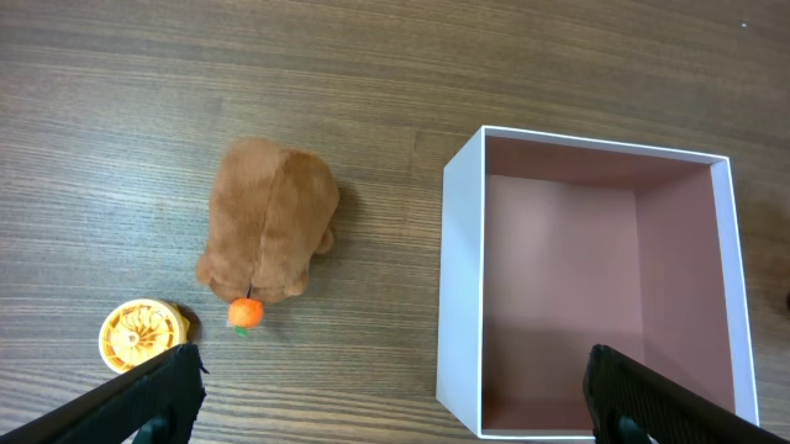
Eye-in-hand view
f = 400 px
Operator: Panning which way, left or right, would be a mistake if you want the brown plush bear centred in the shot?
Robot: Right.
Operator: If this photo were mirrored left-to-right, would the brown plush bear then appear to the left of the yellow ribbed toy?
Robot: Yes.
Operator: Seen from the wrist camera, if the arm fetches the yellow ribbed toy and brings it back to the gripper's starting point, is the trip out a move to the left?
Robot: Yes.
